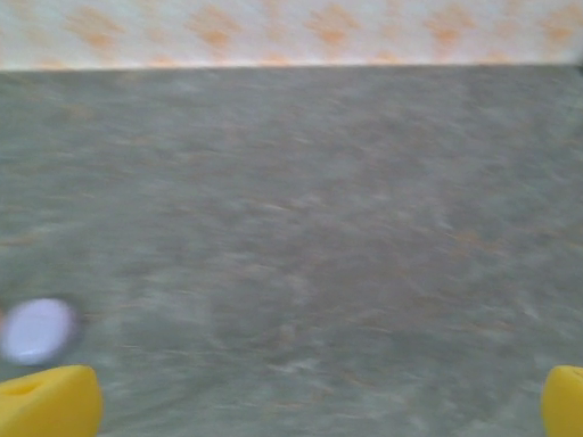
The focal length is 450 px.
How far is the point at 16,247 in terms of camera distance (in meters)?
0.400

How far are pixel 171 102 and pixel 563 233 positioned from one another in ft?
1.396

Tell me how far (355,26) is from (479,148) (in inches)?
8.49

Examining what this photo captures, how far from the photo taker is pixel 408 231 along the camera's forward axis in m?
0.392

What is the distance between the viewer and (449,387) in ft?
1.015

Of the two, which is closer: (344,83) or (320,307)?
(320,307)

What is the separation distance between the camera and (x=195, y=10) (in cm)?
52.4

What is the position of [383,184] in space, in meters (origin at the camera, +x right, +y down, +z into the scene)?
(0.089, -0.032, 0.426)

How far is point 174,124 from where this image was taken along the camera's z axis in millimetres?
489

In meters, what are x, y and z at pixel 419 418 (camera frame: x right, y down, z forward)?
(0.088, 0.137, 0.299)

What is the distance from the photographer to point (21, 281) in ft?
1.242

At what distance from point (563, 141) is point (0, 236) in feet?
1.824

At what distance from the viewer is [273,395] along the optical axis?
313mm

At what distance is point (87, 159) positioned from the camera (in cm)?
46.2

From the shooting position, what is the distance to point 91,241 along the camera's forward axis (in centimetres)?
40.0

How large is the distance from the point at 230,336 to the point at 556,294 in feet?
0.865

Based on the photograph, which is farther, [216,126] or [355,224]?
[216,126]

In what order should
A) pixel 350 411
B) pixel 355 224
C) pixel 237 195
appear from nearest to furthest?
pixel 350 411 < pixel 355 224 < pixel 237 195

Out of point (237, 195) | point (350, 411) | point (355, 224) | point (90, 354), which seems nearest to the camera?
point (350, 411)

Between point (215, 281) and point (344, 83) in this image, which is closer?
point (215, 281)

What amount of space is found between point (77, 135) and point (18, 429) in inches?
18.33

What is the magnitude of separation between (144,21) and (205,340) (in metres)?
0.394

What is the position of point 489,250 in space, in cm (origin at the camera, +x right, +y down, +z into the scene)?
(17.2, 2.8, 37.6)
